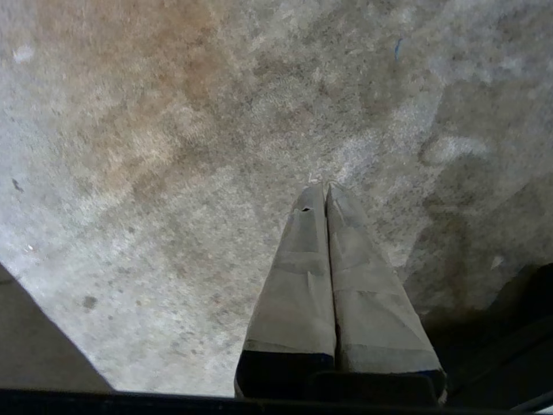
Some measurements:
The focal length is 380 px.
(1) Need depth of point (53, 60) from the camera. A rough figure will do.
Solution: It's about 0.47 m away.
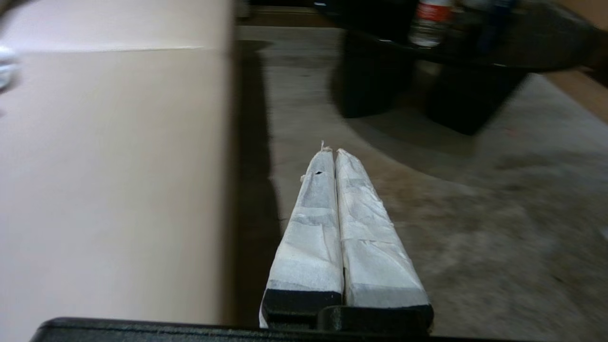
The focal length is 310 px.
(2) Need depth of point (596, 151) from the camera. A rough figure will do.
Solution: It's about 1.24 m away.
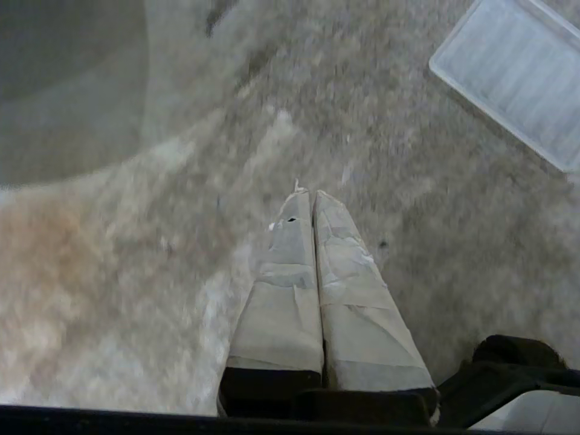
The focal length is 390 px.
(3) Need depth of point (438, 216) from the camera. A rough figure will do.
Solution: It's about 0.60 m away.
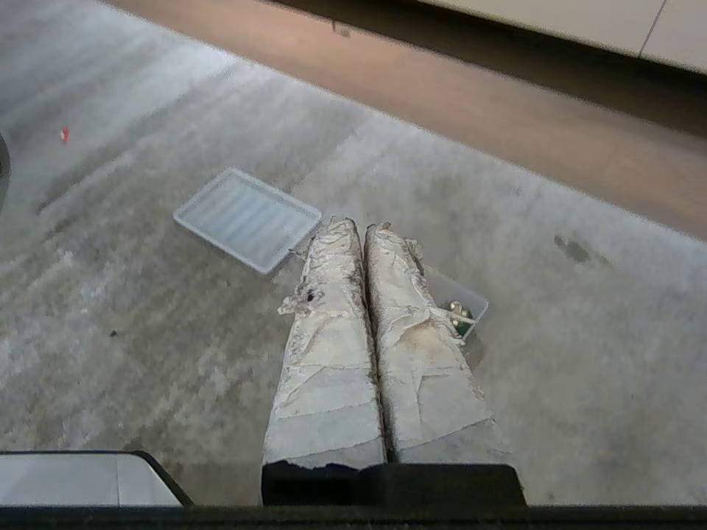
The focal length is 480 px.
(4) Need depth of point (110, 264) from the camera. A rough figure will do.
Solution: It's about 0.91 m away.
